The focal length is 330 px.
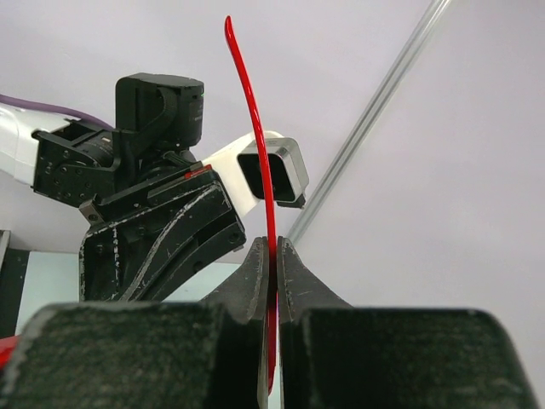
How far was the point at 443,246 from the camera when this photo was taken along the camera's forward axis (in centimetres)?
70.8

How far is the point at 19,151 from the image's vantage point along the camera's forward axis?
292 millimetres

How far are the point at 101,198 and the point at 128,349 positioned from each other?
238 millimetres

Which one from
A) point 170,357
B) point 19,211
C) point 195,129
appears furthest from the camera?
point 19,211

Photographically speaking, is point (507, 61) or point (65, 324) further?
point (507, 61)

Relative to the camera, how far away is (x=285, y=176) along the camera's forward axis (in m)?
0.242

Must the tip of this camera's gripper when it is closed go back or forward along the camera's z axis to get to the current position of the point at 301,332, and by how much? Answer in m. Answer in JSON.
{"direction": "back", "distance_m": 0.111}

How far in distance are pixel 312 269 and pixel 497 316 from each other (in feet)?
1.680

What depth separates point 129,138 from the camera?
278 millimetres

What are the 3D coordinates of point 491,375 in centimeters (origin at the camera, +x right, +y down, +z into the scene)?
(2.0, 1.6, 3.0)

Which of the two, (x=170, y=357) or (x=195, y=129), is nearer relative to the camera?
(x=170, y=357)

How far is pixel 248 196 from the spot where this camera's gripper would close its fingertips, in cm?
12.2

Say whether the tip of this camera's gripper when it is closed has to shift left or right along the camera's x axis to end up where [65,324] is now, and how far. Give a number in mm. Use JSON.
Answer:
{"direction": "left", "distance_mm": 20}

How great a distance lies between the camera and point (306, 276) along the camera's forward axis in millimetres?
98

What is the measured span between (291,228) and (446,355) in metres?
1.054

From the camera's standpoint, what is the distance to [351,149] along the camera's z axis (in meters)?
0.949

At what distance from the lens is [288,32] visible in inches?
27.83

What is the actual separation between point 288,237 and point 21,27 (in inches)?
32.26

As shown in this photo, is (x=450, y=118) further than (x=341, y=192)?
No

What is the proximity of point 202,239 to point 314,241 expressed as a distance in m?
0.817

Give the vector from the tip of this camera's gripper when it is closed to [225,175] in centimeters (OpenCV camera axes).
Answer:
(-3.7, -4.0, 9.8)

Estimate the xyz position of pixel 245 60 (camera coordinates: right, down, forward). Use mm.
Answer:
(-65, -313, 707)

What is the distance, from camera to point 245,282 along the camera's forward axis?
9.3 cm

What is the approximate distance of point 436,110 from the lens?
762 mm

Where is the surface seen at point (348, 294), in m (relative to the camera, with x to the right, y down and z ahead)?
(0.194, 0.235, 0.893)

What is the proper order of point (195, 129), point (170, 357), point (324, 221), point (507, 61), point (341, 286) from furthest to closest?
point (324, 221) > point (341, 286) > point (507, 61) > point (195, 129) > point (170, 357)

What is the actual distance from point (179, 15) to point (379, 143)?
0.562 m
